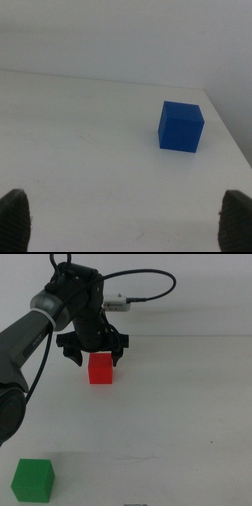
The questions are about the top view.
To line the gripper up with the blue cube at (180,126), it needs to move 0.087m right.
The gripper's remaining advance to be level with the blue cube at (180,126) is 0.304m.
